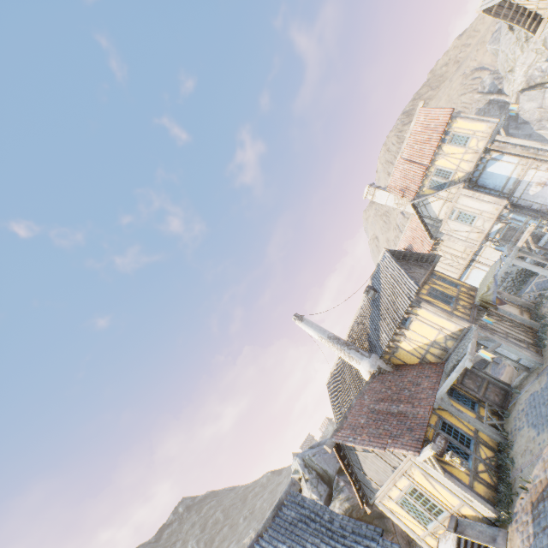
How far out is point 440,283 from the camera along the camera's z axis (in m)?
17.4

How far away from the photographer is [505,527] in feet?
29.3

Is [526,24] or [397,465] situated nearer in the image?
[397,465]

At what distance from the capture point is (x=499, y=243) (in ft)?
64.0

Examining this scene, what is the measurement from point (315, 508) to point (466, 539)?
5607 mm

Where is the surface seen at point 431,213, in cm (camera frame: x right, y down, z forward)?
(1316, -503, 2283)

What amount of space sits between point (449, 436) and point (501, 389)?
14.8ft

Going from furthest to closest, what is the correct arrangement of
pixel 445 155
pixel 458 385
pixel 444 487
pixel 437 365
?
pixel 445 155, pixel 437 365, pixel 458 385, pixel 444 487

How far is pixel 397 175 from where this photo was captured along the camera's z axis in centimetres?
2508

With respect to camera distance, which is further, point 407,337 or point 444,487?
point 407,337

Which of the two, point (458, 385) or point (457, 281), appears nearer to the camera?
point (458, 385)

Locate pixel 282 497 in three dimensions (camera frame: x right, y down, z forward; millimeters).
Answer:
(284, 7827, 9578)

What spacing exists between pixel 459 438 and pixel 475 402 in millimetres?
2968

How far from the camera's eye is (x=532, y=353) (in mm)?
12727

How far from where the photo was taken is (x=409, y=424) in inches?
467

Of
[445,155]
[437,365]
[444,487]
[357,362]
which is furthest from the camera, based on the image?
[445,155]

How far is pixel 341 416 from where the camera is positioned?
68.3 feet

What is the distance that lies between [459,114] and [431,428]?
70.3 ft

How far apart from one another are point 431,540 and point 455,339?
8.68 m

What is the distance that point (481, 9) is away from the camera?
14.2 meters

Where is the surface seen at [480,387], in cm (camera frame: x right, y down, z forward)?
(1039, 570, 1377)

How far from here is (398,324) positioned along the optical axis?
50.8 feet

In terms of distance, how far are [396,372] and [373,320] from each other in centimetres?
342
